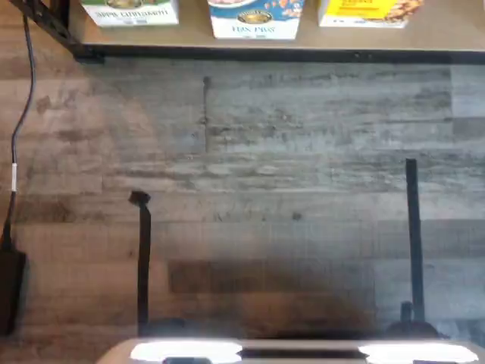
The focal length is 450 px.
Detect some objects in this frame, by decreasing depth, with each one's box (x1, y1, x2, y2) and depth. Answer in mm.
- black power adapter: [0, 250, 26, 336], 771 mm
- wooden shelf: [70, 0, 485, 52], 711 mm
- blue cereal box: [208, 0, 305, 39], 634 mm

